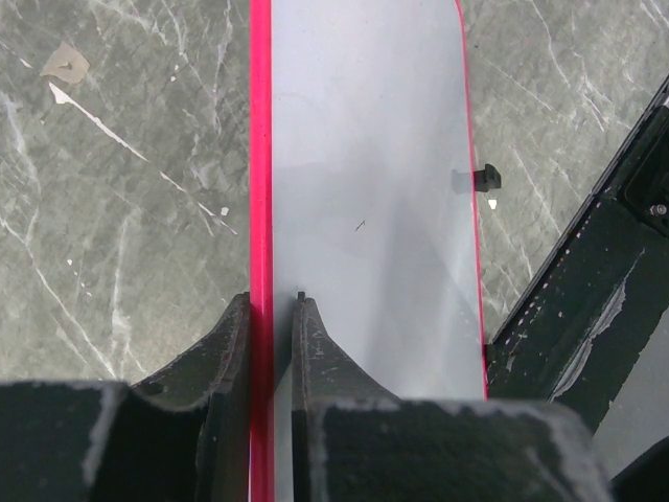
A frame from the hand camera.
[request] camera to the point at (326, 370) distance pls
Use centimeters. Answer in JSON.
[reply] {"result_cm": 8.5}
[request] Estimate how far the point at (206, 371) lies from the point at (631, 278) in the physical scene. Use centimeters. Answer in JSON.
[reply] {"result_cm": 47.9}
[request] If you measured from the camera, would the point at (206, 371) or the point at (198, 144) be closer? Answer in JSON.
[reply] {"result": "point at (206, 371)"}
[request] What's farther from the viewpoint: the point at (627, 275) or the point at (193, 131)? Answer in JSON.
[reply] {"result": "point at (627, 275)"}
